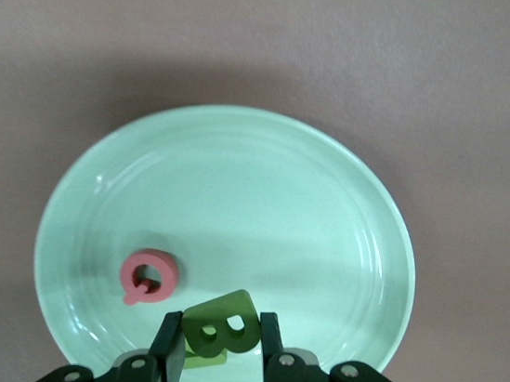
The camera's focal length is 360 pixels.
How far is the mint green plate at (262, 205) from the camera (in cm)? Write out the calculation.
Real span ≈ 18.4 cm
Opposite edges: (37, 242), (408, 236)
Span in the image = √((408 − 37)² + (242 − 236)²) = 371 px
Depth = focal length × real span / span in the image = 360 × 18.4 / 371 = 17.9 cm
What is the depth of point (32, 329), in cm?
22.9
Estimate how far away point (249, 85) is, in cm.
17.8
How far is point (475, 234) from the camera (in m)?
0.199
